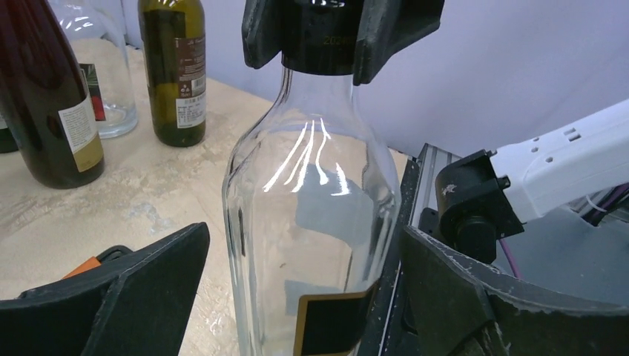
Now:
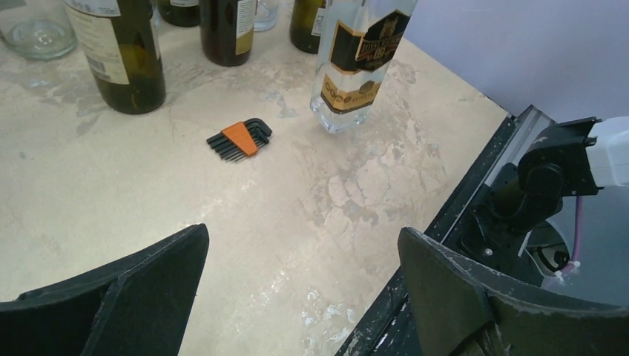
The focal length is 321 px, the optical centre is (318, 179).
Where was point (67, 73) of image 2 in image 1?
out of view
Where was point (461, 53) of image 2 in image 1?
hidden
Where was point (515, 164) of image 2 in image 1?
[432, 210]
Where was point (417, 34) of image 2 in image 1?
[300, 102]
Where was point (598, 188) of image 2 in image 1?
[522, 224]
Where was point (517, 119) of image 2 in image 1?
[418, 159]
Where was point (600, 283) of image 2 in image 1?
hidden
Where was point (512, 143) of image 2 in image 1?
[422, 185]
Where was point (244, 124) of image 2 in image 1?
[98, 259]
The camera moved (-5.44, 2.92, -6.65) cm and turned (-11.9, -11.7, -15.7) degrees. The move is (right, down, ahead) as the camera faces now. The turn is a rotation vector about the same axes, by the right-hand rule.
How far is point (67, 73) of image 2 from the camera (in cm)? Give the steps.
In image 1: out of view, so can't triangulate
Depth by eye ≈ 40.1 cm
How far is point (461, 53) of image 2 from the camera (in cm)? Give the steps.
In image 1: hidden, so can't triangulate
Depth by eye ≈ 64.8 cm
